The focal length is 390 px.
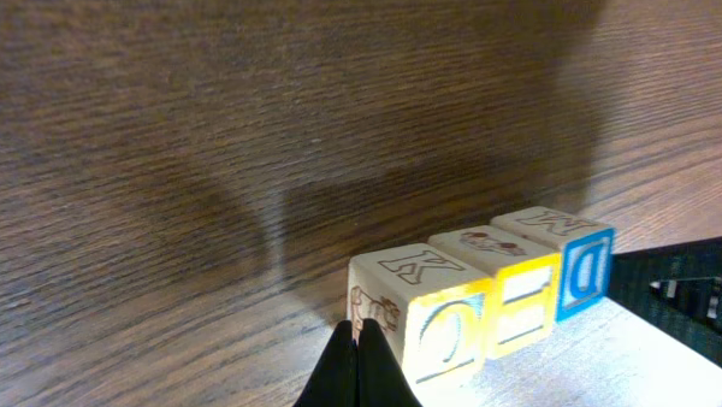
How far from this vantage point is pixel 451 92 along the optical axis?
4.95 inches

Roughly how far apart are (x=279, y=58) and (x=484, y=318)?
0.291 ft

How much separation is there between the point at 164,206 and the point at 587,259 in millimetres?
131

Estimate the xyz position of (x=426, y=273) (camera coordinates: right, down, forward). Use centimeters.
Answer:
(1.8, 1.9, 10.8)

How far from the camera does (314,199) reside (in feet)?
0.36

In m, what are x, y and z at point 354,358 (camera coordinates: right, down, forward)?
(-0.001, 0.029, 0.074)

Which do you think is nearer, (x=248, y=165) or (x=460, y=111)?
(x=248, y=165)

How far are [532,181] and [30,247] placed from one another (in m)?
0.16

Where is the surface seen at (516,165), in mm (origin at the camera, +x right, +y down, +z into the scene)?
(60, -15, 149)

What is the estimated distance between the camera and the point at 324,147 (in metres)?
0.11

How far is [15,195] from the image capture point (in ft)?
0.25

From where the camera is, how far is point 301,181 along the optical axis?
0.351ft

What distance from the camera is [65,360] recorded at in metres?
0.09

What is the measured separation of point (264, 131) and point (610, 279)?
142 millimetres

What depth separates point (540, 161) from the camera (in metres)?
0.16

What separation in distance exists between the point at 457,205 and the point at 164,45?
101 mm

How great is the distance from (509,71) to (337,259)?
8.9 cm

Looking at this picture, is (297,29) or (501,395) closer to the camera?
(297,29)

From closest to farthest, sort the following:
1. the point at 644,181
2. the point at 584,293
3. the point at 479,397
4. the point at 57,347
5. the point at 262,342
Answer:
the point at 57,347, the point at 262,342, the point at 584,293, the point at 479,397, the point at 644,181

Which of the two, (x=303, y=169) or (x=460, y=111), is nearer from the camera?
(x=303, y=169)

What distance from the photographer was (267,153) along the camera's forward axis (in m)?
0.10

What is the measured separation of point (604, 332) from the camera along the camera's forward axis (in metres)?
0.22

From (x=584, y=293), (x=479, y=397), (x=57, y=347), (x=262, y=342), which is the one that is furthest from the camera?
(x=479, y=397)
